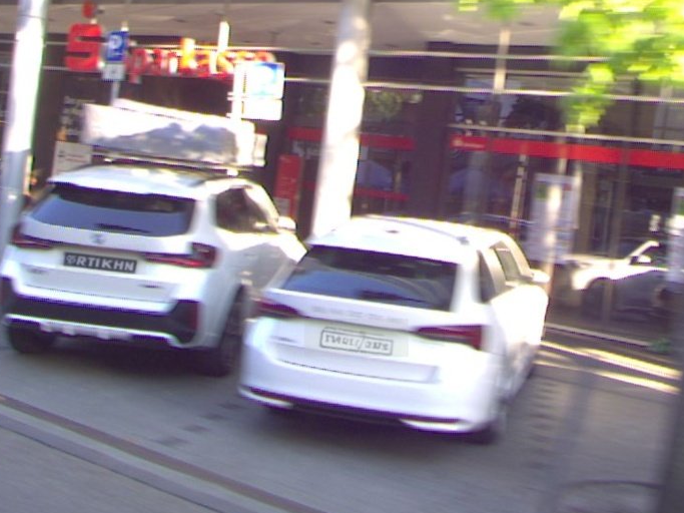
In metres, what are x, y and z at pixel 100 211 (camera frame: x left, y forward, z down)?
(1.85, 7.95, -0.35)

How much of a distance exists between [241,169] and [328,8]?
4511mm

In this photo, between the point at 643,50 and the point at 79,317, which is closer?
the point at 643,50

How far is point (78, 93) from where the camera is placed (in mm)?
20256

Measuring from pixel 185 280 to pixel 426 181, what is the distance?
24.8 ft

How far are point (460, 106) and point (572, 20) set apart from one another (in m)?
9.51

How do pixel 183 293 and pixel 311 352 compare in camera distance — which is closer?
pixel 311 352

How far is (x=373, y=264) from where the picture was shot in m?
6.55

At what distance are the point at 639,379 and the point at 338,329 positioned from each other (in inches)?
201

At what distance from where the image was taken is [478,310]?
649 cm

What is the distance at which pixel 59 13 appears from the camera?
17626 millimetres

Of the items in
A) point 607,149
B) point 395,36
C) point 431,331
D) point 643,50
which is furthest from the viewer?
point 395,36

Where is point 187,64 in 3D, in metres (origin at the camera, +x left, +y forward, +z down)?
(2.11, 13.99, -2.58)

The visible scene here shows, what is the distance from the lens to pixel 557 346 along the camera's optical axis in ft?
39.6

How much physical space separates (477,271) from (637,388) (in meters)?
3.74

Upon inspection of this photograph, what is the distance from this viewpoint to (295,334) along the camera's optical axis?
21.3 ft

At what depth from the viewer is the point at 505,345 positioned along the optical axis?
265 inches

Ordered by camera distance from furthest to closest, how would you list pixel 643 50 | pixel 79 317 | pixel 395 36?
pixel 395 36
pixel 79 317
pixel 643 50

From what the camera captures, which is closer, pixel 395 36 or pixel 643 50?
pixel 643 50

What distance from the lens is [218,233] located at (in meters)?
8.19

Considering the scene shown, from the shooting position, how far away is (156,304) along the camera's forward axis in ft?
25.4

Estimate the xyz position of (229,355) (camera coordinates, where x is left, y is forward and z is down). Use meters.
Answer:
(0.90, 8.35, 0.77)

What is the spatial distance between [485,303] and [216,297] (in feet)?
7.57
